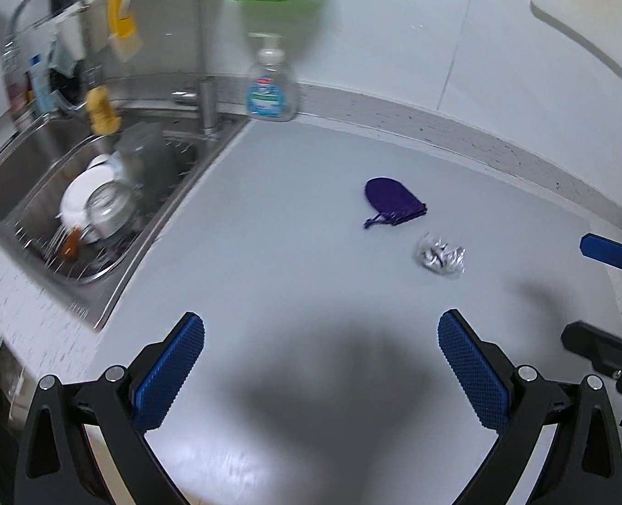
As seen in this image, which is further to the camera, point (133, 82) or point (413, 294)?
point (133, 82)

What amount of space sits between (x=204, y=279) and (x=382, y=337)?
0.173 metres

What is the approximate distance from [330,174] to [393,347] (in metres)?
0.230

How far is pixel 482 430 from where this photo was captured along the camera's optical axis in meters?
0.180

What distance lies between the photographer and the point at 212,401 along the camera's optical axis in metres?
0.191

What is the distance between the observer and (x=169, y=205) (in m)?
0.299

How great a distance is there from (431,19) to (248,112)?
33.9 centimetres

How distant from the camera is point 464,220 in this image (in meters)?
0.331

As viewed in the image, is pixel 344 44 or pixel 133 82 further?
pixel 133 82

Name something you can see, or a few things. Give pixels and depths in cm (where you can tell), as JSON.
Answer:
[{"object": "steel sink", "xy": [45, 195]}, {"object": "tall tap", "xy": [202, 71], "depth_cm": 33.6}, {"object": "soap bottle", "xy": [271, 85], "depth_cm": 37.7}, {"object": "grey counter", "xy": [301, 222], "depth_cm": 30.5}, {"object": "small purple drawstring pouch", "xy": [392, 202], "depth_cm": 32.3}, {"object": "crumpled clear plastic wrapper", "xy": [440, 256]}]

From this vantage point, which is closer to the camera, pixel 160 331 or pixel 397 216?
pixel 160 331

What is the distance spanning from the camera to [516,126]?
354mm

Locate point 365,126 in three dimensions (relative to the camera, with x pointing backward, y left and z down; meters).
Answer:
(-0.443, -0.094, -0.216)

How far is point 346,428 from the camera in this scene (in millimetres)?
187

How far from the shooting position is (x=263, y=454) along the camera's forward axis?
170mm

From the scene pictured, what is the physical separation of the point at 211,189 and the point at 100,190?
0.167m

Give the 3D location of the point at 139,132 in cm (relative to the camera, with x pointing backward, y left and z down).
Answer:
(-31.5, 24.3, -16.3)

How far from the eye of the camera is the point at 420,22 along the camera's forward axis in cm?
28.5
